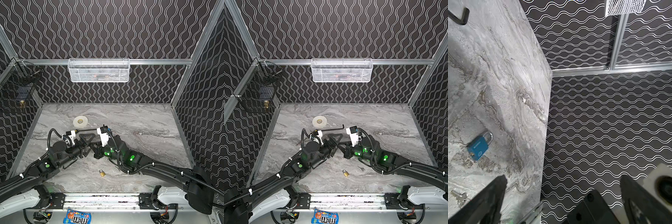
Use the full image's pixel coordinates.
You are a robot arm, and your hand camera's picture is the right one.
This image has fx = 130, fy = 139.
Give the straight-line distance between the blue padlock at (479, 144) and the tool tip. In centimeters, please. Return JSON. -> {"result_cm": 26.0}
